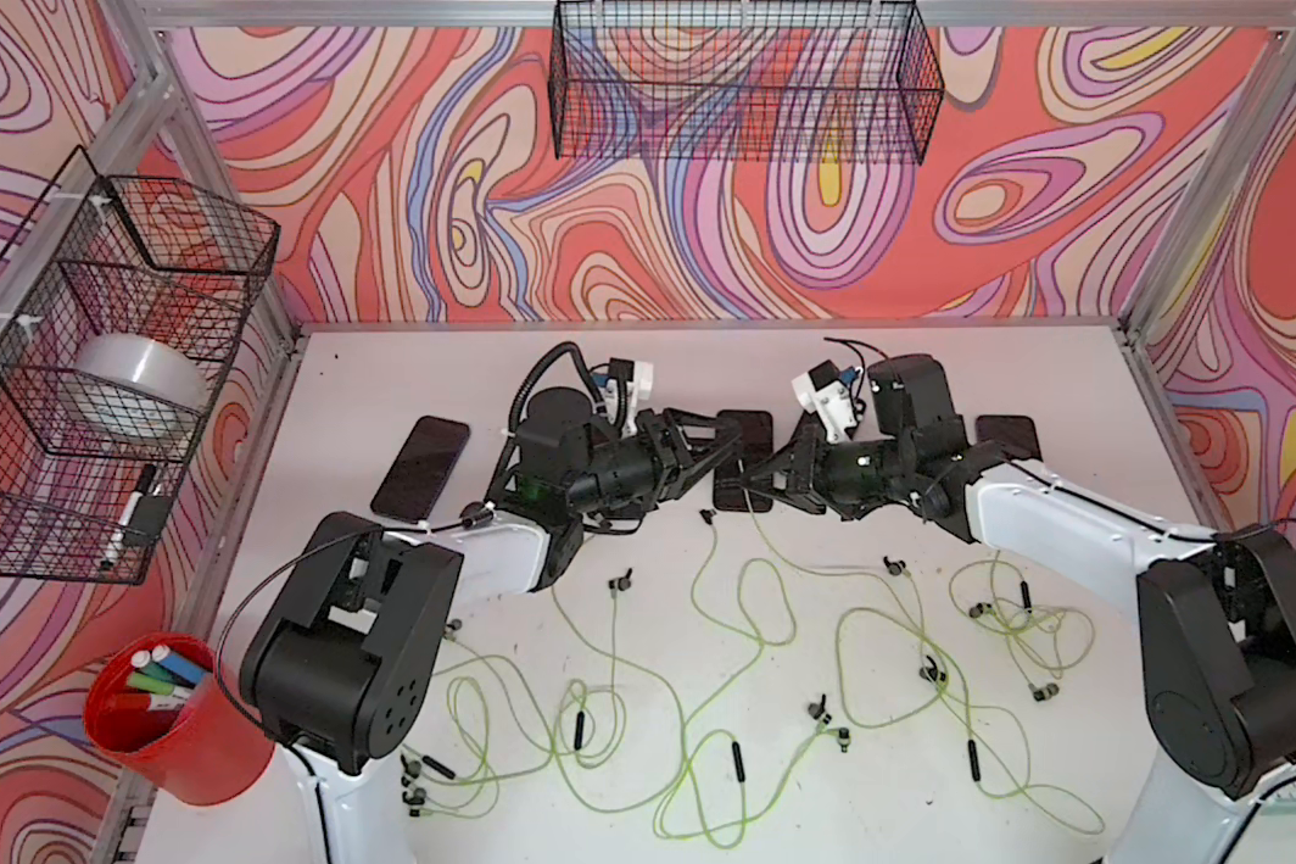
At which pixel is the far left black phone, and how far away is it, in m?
(417, 477), 1.045 m
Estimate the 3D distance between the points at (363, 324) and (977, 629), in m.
0.896
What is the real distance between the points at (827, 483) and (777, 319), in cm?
49.1
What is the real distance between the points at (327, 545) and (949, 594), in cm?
68.0
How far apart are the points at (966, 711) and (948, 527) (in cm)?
28.6
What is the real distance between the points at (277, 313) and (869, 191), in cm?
80.1
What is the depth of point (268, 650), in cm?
52.0
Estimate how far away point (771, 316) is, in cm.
126.4
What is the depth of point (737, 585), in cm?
98.1
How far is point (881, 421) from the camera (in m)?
0.777
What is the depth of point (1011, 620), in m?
0.941
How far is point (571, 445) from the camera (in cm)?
75.4
